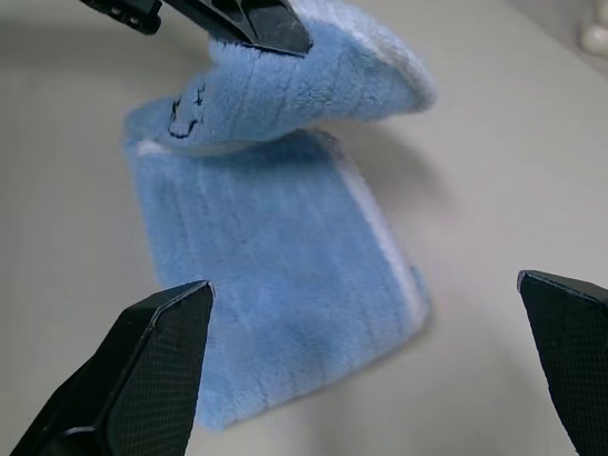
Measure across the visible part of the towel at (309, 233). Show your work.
Physical size ≈ 13.4 cm
Endpoints: (259, 51), (348, 374)
Size in the image = √((348 - 259)² + (374 - 51)²) = 335 px
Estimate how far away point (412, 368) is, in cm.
19.5
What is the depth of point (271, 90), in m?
0.177
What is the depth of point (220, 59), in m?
0.175
